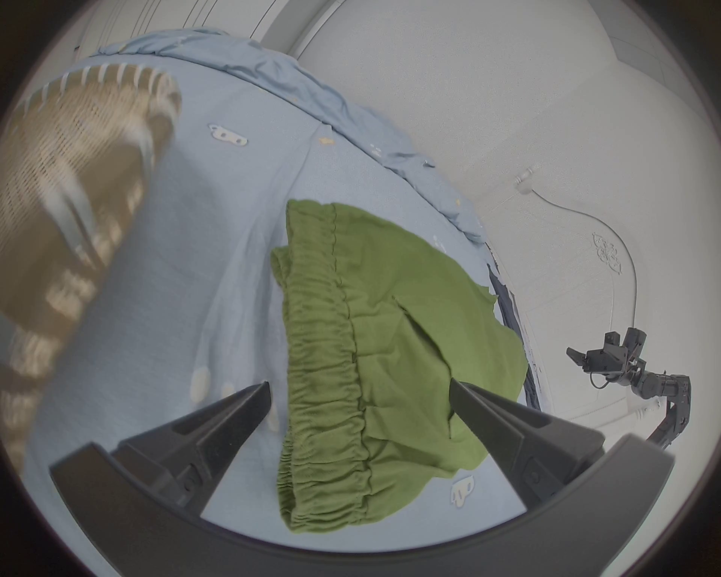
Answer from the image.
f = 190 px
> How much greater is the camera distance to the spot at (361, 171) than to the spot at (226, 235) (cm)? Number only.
21.0
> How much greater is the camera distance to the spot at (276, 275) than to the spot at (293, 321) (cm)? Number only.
3.1
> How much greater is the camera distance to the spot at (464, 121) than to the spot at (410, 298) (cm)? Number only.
89.5
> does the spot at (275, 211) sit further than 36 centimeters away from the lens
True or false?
False.
